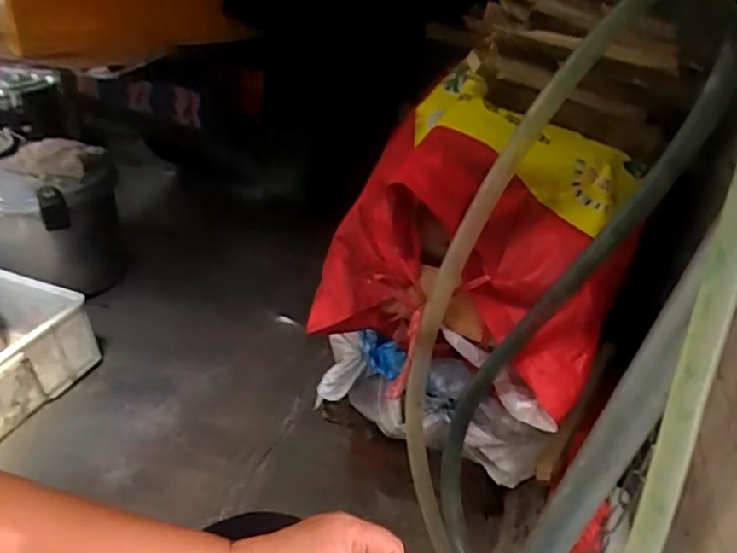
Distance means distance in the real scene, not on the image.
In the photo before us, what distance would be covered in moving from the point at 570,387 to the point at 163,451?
3.028ft

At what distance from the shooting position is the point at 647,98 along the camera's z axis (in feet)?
2.01

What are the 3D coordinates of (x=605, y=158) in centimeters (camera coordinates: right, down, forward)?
(22.4, -11.2, 56.6)

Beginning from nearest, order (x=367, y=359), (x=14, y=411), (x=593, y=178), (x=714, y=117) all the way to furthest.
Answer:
(x=714, y=117), (x=593, y=178), (x=367, y=359), (x=14, y=411)

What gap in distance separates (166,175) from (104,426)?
4.537 feet

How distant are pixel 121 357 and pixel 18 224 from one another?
0.48 metres

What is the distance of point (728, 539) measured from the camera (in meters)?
0.43

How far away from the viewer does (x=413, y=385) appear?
0.61 metres

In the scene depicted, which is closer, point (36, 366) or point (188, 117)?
point (36, 366)

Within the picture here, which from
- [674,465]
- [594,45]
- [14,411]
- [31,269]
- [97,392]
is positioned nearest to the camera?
[674,465]

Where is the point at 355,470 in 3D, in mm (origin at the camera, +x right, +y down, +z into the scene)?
(-24, 347, 1070)

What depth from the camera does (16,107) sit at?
2205 mm

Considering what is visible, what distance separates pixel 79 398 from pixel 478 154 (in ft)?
3.63

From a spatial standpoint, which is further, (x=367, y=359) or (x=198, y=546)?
(x=367, y=359)

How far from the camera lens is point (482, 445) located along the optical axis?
650 mm

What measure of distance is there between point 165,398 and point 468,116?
971mm

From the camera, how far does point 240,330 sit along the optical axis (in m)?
1.49

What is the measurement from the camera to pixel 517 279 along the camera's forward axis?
54.7 cm

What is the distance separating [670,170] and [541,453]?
1.159 ft

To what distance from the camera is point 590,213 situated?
557mm

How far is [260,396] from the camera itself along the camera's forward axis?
1296mm

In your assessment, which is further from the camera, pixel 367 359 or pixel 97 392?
pixel 97 392

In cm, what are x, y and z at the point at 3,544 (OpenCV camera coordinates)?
(-21.5, 15.8, 35.3)
